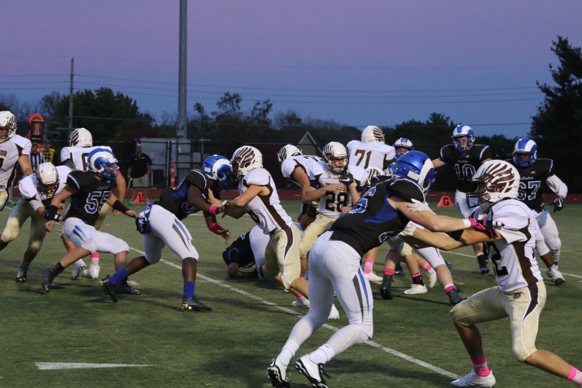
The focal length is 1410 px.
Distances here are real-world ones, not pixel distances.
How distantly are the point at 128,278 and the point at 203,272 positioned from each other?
1.41 meters

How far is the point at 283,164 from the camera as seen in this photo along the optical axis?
16.5 metres

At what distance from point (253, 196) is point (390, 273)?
328cm

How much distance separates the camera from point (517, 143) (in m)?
17.7

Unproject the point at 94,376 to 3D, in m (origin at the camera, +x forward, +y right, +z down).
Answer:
(9.65, -1.34, 1.25)

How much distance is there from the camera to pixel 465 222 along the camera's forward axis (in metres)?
8.87

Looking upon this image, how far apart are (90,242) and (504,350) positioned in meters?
5.40

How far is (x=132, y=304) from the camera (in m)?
15.1

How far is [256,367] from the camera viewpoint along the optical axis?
33.9 ft

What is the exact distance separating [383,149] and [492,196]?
9786 mm

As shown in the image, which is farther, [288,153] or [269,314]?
[288,153]

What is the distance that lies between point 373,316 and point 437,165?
630 cm

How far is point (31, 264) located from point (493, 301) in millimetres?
11821

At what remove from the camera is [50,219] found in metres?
15.4

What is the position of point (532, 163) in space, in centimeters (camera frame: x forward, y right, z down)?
(1772, 303, -38)

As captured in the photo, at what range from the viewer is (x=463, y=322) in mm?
9500

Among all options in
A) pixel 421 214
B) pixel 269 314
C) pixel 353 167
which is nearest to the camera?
pixel 421 214

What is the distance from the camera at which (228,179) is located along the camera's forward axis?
15.0m

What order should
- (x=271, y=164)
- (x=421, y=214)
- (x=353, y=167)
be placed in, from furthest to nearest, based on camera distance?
(x=271, y=164)
(x=353, y=167)
(x=421, y=214)

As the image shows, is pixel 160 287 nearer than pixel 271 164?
Yes

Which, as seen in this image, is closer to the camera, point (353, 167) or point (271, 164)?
point (353, 167)

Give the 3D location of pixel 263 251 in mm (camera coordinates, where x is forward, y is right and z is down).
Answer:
(15289, -298, 622)

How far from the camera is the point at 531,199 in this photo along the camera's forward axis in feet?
59.5
